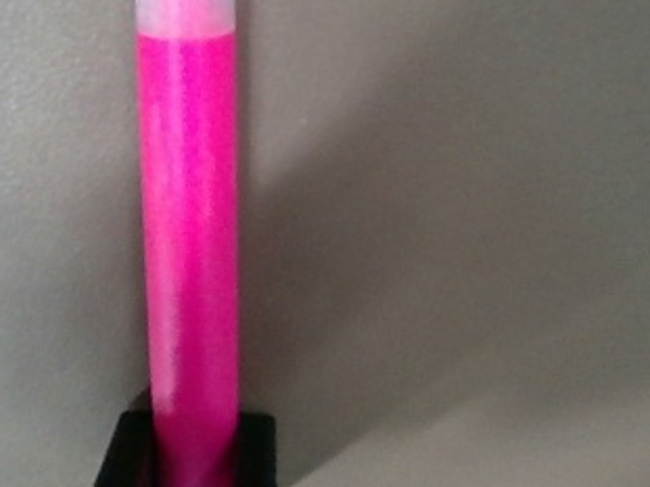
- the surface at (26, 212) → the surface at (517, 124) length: 8.6 cm.
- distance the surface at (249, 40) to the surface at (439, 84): 3.2 cm.
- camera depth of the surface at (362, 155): 13.8 cm.
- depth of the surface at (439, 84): 13.3 cm.
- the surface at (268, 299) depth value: 14.9 cm.
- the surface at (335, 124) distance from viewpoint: 13.6 cm.
